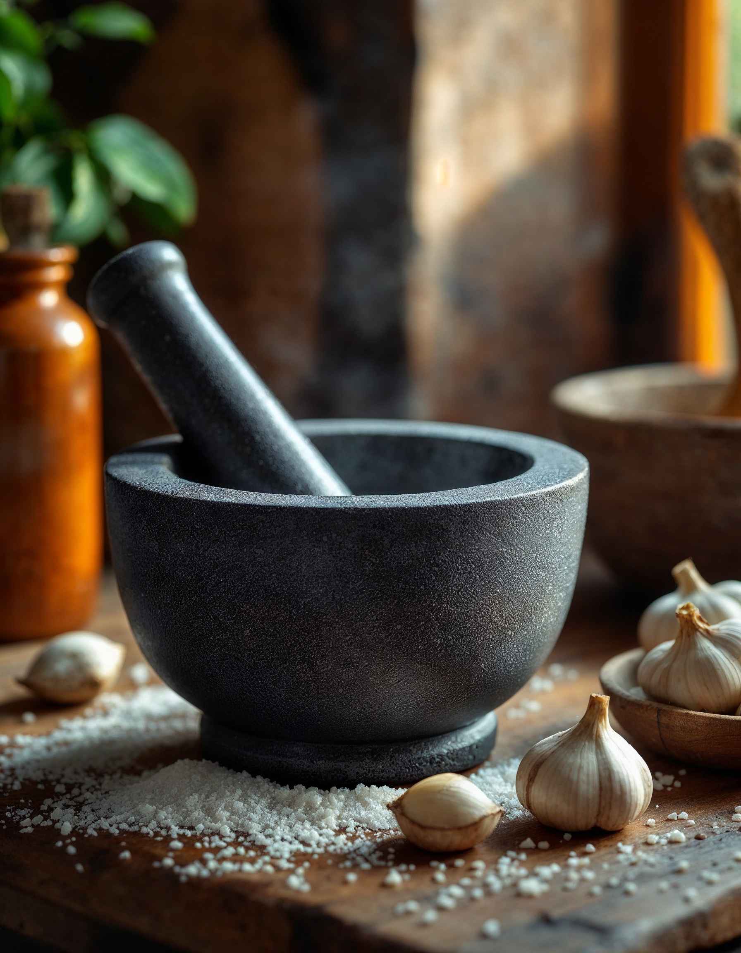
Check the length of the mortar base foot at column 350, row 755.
9.9 centimetres
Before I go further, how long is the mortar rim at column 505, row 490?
16.7 centimetres
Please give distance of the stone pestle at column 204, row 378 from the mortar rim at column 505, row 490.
13.3 centimetres
